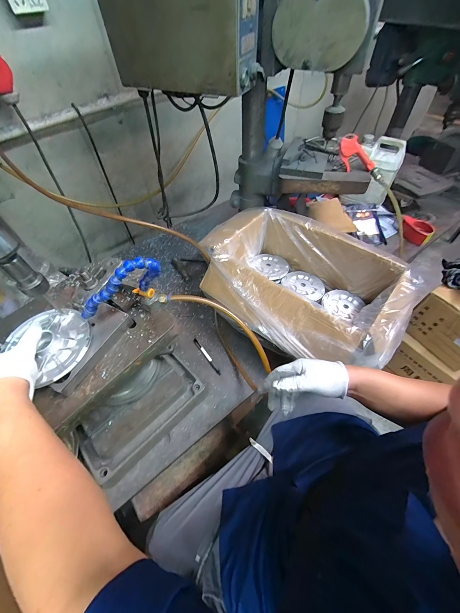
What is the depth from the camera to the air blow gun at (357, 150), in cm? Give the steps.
Edges: (348, 135), (378, 181)
Actual size across the line of sight ≈ 16.2 cm
Apparent size = √((378 − 348)² + (181 − 135)²) = 55 px
Focal length ≈ 250 px
Distance from the camera = focal length × actual size ÷ apparent size = 250 × 16.2 ÷ 55 = 73.6 cm
